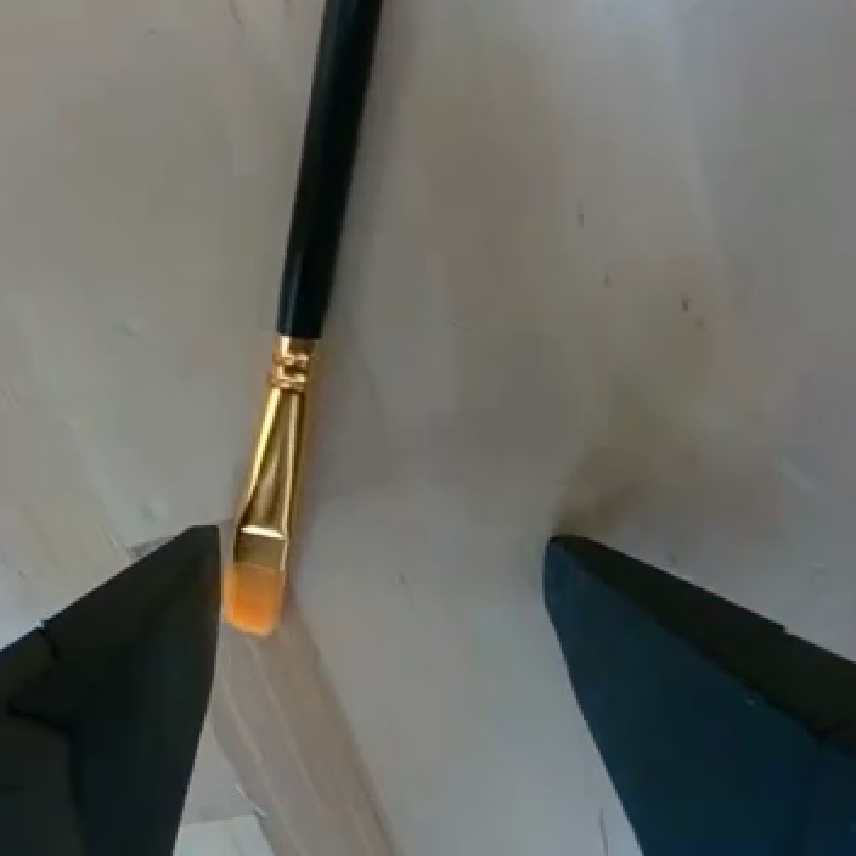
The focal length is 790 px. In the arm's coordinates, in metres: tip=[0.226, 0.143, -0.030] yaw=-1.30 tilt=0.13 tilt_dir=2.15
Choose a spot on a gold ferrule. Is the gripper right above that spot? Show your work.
Gold ferrule: pixel (266, 519)
Going straight down, the gripper lands at: (392, 547)
Offset right in the picture: about -0.018 m
Offset up in the picture: about 0.004 m
Picture right, in the arm's axes = (cos(yaw), sin(yaw)) = (cos(-1.30), sin(-1.30)) = (0.267, -0.964)
Picture up, in the arm's axes = (-sin(yaw), cos(yaw)) = (0.964, 0.267)
Move = offset right * picture right + offset up * picture up = -0.018 * (0.267, -0.964) + 0.004 * (0.964, 0.267) = (-0.001, 0.018) m
Target = tip + move = (0.226, 0.143) + (-0.001, 0.018) = (0.225, 0.161) m
Length of the move = sqrt((-0.001)^2 + 0.018^2) = 0.018 m
Lined up (within 0.02 m)? 0.018 < 0.02, so yes
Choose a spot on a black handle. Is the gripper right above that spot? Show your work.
Black handle: pixel (307, 237)
Going straight down, the gripper lands at: (392, 547)
Offset right in the picture: about -0.011 m
Offset up in the picture: about 0.043 m
Picture right, in the arm's axes = (cos(yaw), sin(yaw)) = (cos(-1.30), sin(-1.30)) = (0.267, -0.964)
Picture up, in the arm's axes = (-sin(yaw), cos(yaw)) = (0.964, 0.267)
Move = offset right * picture right + offset up * picture up = -0.011 * (0.267, -0.964) + 0.043 * (0.964, 0.267) = (0.039, 0.022) m
Target = tip + move = (0.226, 0.143) + (0.039, 0.022) = (0.265, 0.165) m
Length of the move = sqrt(0.039^2 + 0.022^2) = 0.045 m
Lined up (within 0.02 m)? 0.045 >= 0.02, so no
